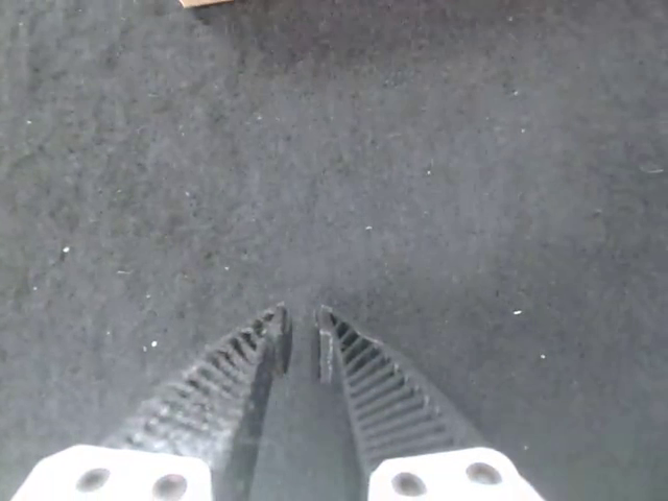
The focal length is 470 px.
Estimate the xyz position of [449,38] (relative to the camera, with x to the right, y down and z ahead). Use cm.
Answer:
(3.6, -6.2, 14.3)

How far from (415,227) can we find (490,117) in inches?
1.57

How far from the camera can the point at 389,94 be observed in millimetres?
143

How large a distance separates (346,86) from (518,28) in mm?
53

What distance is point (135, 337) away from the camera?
0.447ft

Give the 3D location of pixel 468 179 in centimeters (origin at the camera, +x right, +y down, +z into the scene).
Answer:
(4.1, -2.0, 14.0)

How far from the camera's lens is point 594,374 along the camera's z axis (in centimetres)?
13.3

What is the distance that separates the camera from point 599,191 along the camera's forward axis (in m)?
0.136

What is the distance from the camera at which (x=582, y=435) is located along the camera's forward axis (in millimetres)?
131

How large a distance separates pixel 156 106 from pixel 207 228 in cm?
4.4

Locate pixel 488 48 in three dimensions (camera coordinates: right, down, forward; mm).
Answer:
(48, -59, 141)

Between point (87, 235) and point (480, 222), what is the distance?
12.0 cm

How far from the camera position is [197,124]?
0.148 meters

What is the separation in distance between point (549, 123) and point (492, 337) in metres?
0.064

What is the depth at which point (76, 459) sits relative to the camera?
79 millimetres

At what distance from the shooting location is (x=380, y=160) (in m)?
0.141

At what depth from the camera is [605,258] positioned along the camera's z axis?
5.31 inches

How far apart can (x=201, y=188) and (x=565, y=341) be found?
0.115m
